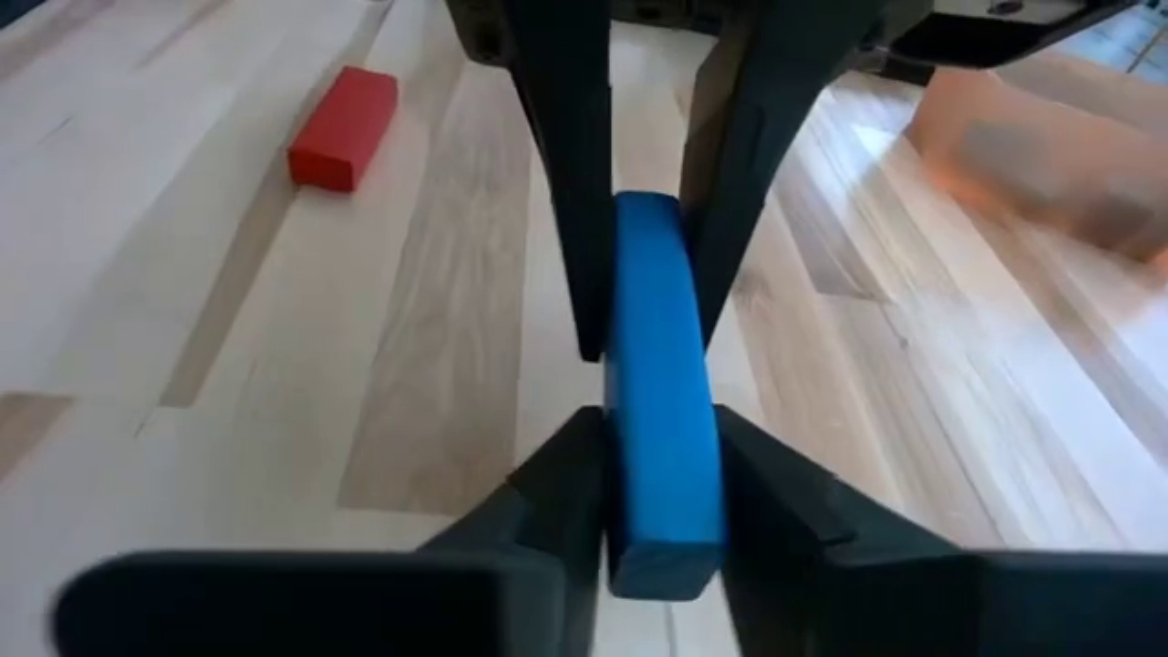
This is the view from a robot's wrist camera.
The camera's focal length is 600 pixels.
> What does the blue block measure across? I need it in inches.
0.6 in
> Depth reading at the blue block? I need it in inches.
That's 3.1 in.
